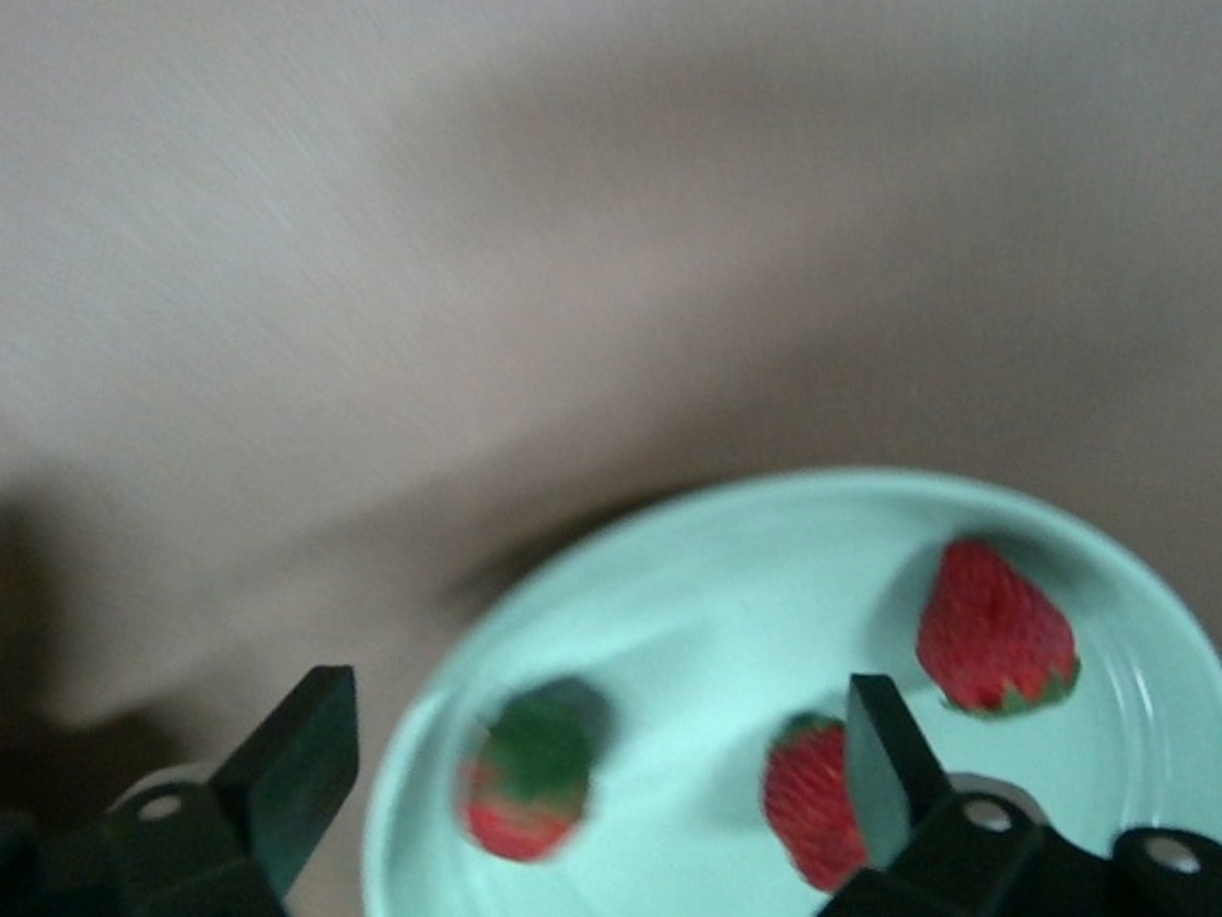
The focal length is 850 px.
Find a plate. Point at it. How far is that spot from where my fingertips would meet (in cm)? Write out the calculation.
Where the fingertips would meet: pixel (605, 722), depth ≈ 16.4 cm
Plate: pixel (717, 600), depth ≈ 19.2 cm
Forward = object depth - fingertip depth = 19.2 - 16.4 = 2.8 cm
Right of the fingertips ≈ 2.4 cm
Down from the fingertips ≈ -1.8 cm
Straight-line distance = √(forward² + right² + down²) = √(2.8² + 2.4² + (-1.8)²) = 4.1 cm
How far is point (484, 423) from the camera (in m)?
0.182
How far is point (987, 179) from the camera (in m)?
0.174
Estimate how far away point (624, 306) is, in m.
0.176
